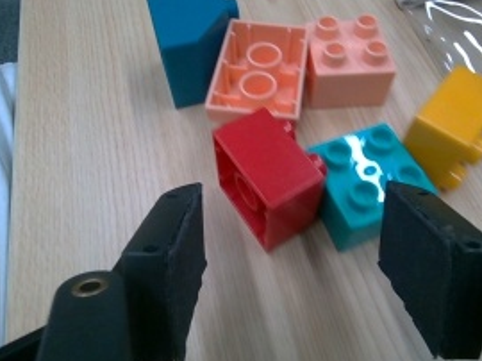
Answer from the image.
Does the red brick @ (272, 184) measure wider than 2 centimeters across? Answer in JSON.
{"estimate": true}
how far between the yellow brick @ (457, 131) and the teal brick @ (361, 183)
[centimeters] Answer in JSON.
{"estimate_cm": 3.3}
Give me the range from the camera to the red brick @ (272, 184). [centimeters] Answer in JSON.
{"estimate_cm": 10.8}
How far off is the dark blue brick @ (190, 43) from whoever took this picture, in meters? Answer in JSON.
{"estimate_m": 0.137}
